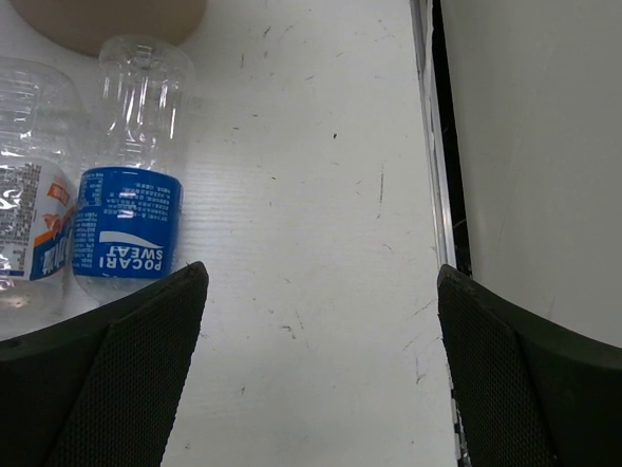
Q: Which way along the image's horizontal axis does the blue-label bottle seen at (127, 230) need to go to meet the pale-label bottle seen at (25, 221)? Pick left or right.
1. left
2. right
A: 1
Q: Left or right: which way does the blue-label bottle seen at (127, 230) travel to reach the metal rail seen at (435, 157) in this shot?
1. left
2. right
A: 2
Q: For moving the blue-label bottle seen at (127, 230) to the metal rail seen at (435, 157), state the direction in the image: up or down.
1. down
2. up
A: 2
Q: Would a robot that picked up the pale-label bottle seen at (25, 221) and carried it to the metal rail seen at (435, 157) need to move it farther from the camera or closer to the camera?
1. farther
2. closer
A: 1
